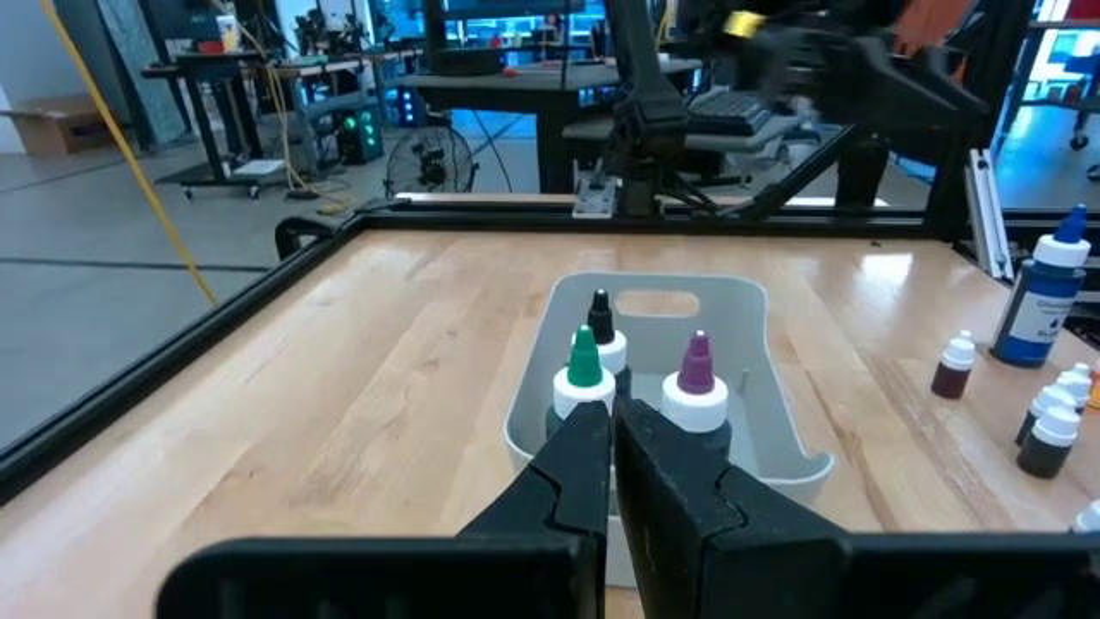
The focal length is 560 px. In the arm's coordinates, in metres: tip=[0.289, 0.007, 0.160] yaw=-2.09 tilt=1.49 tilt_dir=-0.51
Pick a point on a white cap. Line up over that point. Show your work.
White cap: pixel (956, 358)
Spot straight below the gripper: below the image
Gap right in the image ~ 0.265 m
Gap up in the image ~ 0.245 m
Image right, in the arm's axes = (cos(yaw), sin(yaw)) = (cos(-2.09), sin(-2.09)) = (-0.496, -0.868)
Image up, in the arm's axes = (-sin(yaw), cos(yaw)) = (0.868, -0.496)
Move = gap right * image right + gap up * image up = 0.265 * (-0.496, -0.868) + 0.245 * (0.868, -0.496) = (0.081, -0.352) m
Target = tip + move = (0.289, 0.007) + (0.081, -0.352) = (0.370, -0.345) m
Length of the move = sqrt(0.081**2 + (-0.352)**2) = 0.361 m
Already lined up (within 0.02 m)? 0.361 >= 0.02, so no
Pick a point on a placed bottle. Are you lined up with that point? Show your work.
Placed bottle: pixel (693, 389)
Spot straight below the gripper: below the image
Gap right in the image ~ 0.047 m
Gap up in the image ~ 0.112 m
Image right, in the arm's axes = (cos(yaw), sin(yaw)) = (cos(-2.09), sin(-2.09)) = (-0.496, -0.868)
Image up, in the arm's axes = (-sin(yaw), cos(yaw)) = (0.868, -0.496)
Move = gap right * image right + gap up * image up = 0.047 * (-0.496, -0.868) + 0.112 * (0.868, -0.496) = (0.074, -0.096) m
Target = tip + move = (0.289, 0.007) + (0.074, -0.096) = (0.363, -0.089) m
Length of the move = sqrt(0.074**2 + (-0.096)**2) = 0.121 m
Lined up (within 0.02 m)? 0.121 >= 0.02, so no
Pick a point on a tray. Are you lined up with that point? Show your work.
Tray: pixel (731, 298)
Spot straight below the gripper: below the image
Gap right in the image ~ 0.106 m
Gap up in the image ~ 0.255 m
Image right, in the arm's axes = (cos(yaw), sin(yaw)) = (cos(-2.09), sin(-2.09)) = (-0.496, -0.868)
Image up, in the arm's axes = (-sin(yaw), cos(yaw)) = (0.868, -0.496)
Move = gap right * image right + gap up * image up = 0.106 * (-0.496, -0.868) + 0.255 * (0.868, -0.496) = (0.169, -0.218) m
Target = tip + move = (0.289, 0.007) + (0.169, -0.218) = (0.458, -0.211) m
Length of the move = sqrt(0.169**2 + (-0.218)**2) = 0.276 m
Lined up (within 0.02 m)? 0.276 >= 0.02, so no
